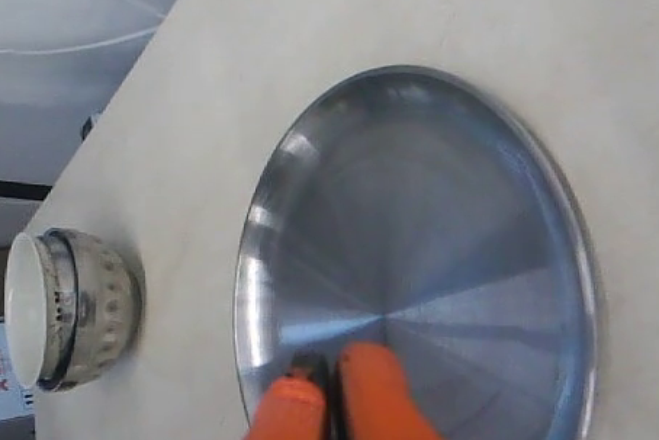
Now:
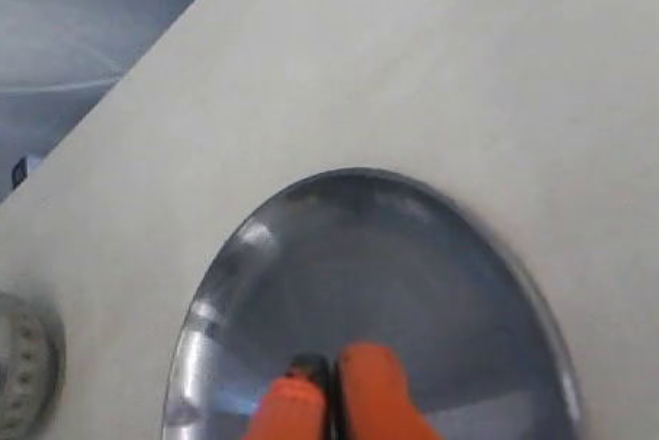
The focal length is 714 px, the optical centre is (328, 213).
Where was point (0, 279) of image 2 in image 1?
[80, 222]
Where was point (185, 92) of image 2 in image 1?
[220, 23]
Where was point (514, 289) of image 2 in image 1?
[533, 156]
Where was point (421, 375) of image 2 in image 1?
[457, 251]
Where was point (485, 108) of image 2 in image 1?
out of view
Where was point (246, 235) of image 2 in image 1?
[287, 148]
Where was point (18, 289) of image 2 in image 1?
[97, 232]
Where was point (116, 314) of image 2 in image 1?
[184, 240]
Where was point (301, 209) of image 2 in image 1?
[335, 115]
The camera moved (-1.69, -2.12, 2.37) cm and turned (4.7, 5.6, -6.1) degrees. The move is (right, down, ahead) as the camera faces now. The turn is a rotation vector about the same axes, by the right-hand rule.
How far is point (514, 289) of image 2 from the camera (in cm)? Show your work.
In image 1: (533, 156)
Lens distortion: small
Without the rotation = (533, 156) rotated by (-4.7, -5.6, 6.1) degrees = (461, 233)
Disparity in y = 233 - 289 = -56 px
Pixels from centre = 233 - 213 = 20 px
Depth = (focal length * move down - pixels from centre * move ahead) / disparity = (714 * (-2.12) - 20 * 2.37) / (-56) = (-1513.68 - 47.4) / (-56) = -1561.08 / (-56) = 27.9 cm
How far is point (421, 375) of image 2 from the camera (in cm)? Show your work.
In image 1: (457, 251)
Lens distortion: small
Without the rotation = (457, 251) rotated by (-4.7, -5.6, 6.1) degrees = (379, 319)
Disparity in y = 319 - 375 = -56 px
Pixels from centre = 319 - 213 = 106 px
Depth = (focal length * move down - pixels from centre * move ahead) / disparity = (714 * (-2.12) - 106 * 2.37) / (-56) = (-1513.68 - 251.22) / (-56) = -1764.9 / (-56) = 31.5 cm
